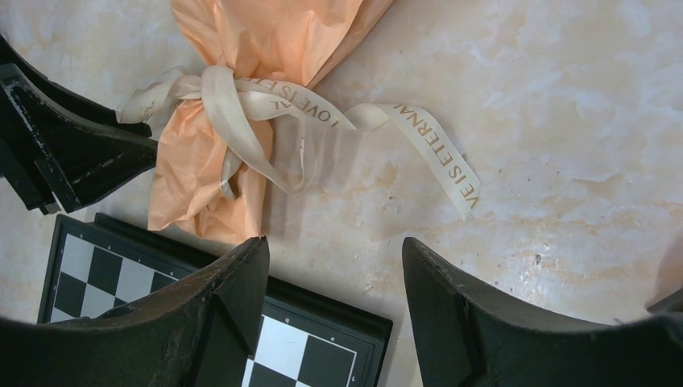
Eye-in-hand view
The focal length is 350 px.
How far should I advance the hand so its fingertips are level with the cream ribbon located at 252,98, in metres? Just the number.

0.125

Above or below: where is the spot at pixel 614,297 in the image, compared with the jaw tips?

below

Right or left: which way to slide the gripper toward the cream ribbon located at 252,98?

left

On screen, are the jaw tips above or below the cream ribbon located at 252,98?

below

